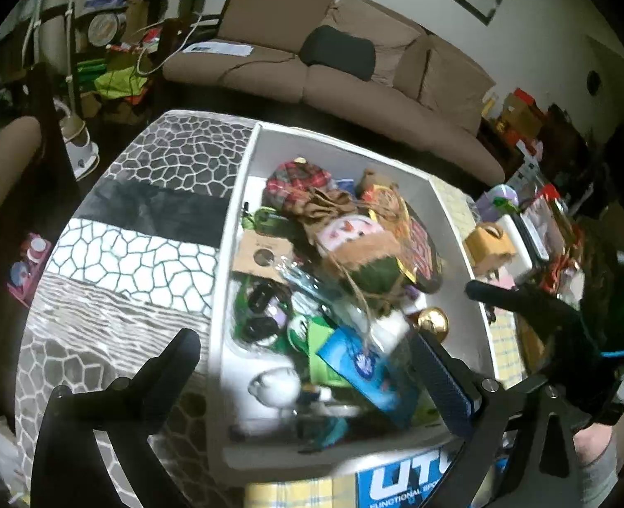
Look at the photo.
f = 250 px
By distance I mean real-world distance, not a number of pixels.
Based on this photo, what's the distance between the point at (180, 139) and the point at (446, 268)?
Around 524 mm, point to point.
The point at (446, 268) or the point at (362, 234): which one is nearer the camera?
The point at (362, 234) is in front.
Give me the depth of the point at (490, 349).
244 mm or so.
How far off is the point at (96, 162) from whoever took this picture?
It's 775 mm away.
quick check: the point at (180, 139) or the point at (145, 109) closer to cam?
The closer one is the point at (180, 139).
